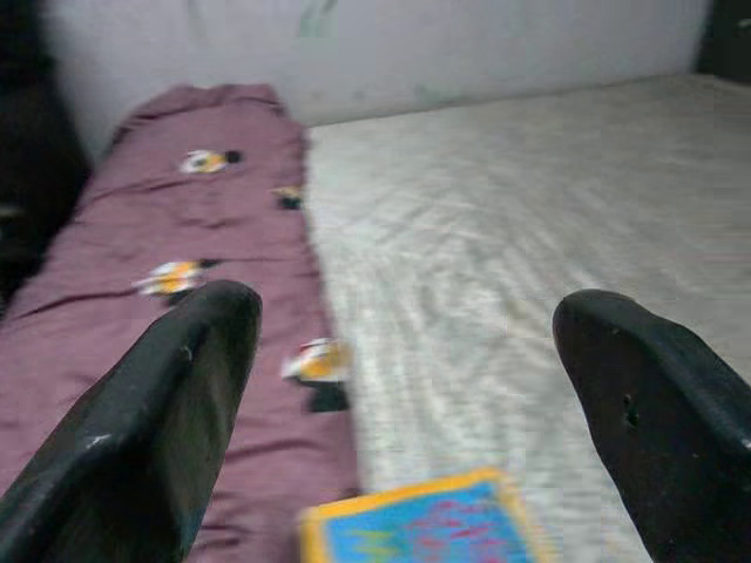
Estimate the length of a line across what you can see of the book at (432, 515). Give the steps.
Physical span ≈ 18.8 cm
Edges: (303, 515), (526, 515)
Span in the image = 526 - 303 = 223 px
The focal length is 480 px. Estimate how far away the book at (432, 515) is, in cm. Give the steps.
Depth = focal length · physical span / span in the image = 480 · 18.8 / 223 = 40.5 cm
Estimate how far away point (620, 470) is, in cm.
8.0
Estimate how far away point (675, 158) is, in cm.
96.6
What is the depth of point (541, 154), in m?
1.043
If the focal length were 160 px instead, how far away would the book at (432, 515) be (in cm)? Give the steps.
Depth = focal length · physical span / span in the image = 160 · 18.8 / 223 = 13.5 cm
